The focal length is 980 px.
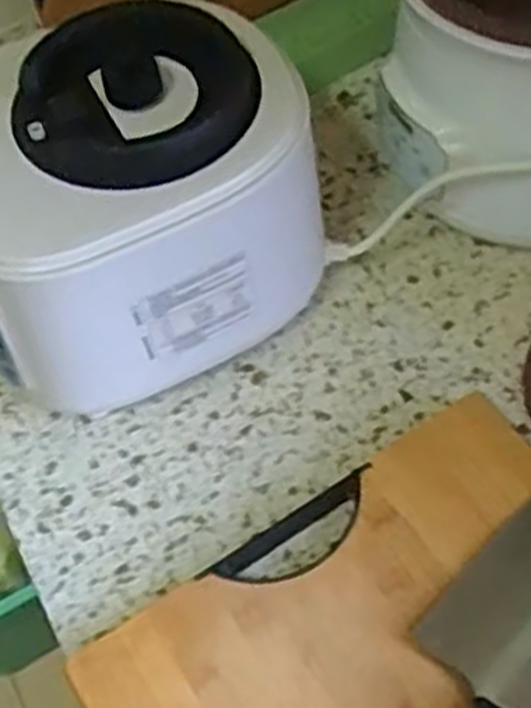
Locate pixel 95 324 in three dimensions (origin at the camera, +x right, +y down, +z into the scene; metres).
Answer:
(-0.098, -0.017, 0.573)

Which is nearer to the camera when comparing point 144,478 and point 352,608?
point 352,608

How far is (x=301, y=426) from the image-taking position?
639 mm

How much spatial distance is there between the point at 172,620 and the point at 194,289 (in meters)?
0.188

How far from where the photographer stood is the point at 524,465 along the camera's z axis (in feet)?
1.916

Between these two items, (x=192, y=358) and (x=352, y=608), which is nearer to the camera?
(x=352, y=608)

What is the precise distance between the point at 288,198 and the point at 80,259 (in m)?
0.130

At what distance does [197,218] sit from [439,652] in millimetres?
268

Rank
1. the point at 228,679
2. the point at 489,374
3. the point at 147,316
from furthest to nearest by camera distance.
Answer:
the point at 489,374 → the point at 147,316 → the point at 228,679

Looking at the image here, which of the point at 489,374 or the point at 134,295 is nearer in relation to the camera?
the point at 134,295

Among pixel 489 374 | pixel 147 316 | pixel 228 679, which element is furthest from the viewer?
pixel 489 374

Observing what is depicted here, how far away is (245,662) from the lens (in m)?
0.531

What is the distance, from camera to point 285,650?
53.2 centimetres

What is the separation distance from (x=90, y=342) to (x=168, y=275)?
0.066 metres

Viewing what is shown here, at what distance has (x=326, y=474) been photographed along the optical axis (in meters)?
0.618

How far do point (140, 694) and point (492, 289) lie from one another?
0.354 meters

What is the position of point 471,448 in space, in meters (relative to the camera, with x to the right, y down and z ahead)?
(0.125, 0.058, 0.594)

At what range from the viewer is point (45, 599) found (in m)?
0.593

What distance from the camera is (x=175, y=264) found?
0.557 meters

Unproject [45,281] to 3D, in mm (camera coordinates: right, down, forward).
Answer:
(-118, -39, 531)

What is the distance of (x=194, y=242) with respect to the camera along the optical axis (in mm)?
551

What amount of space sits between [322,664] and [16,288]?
0.259 meters

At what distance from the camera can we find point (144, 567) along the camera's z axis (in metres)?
0.596
